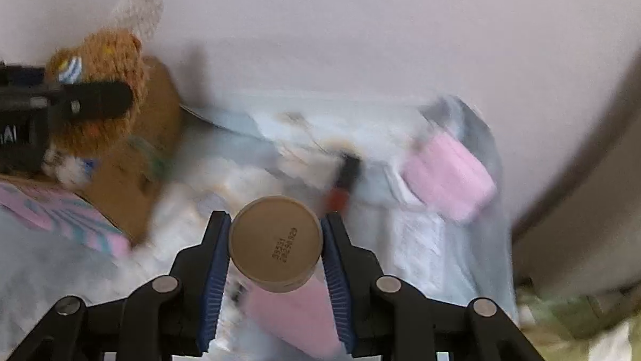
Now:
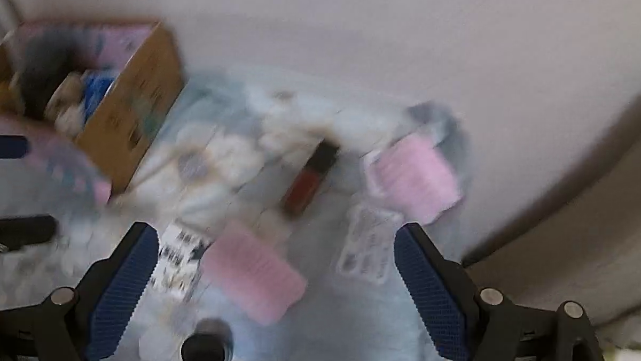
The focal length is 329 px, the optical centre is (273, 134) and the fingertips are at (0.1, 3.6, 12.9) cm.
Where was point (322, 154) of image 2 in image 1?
[347, 170]
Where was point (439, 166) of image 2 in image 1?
[467, 160]
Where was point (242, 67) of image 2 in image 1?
[245, 94]
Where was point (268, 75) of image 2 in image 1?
[274, 98]
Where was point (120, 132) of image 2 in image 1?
[128, 180]
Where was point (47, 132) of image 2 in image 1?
[49, 189]
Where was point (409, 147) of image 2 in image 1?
[434, 147]
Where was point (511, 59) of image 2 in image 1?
[515, 39]
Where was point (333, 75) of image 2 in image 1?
[342, 87]
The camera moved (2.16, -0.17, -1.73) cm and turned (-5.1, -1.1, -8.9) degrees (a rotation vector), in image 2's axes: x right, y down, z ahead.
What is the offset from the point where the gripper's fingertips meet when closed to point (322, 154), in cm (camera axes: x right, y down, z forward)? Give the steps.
In image 1: (347, 170)
Lens distortion: small
Corrected for the turn = (347, 170) rotated by (5.1, 1.1, 8.9) degrees = (349, 152)
Shift in x = 349 − 322 = 27 px
Pixels from centre = 349 − 273 = 76 px
Depth = (focal length × move right − pixels from centre × move ahead) / shift = (329 × 2.16 − 76 × (-1.73)) / 27 = (710.64 − (-131.48)) / 27 = 842.12 / 27 = 31.2 cm
Right of the camera ≈ 4.8 cm
Down from the camera ≈ 2.0 cm
From the fingertips = (right, down, depth) − fingertips = (4.8, 2.0, 31.2) − (0.1, 3.6, 12.9) = (4.7, -1.6, 18.3) cm
Between the fingers? no
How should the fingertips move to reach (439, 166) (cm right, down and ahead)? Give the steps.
In image 1: (467, 160)
Lens distortion: too large to triangulate
Depth ≈ 25.1 cm
Right of the camera ≈ 14.0 cm
Down from the camera ≈ 2.7 cm
From the fingertips = (right, down, depth) − fingertips = (14.0, 2.7, 25.1) − (0.1, 3.6, 12.9) = (13.9, -0.9, 12.2) cm
Between the fingers? no
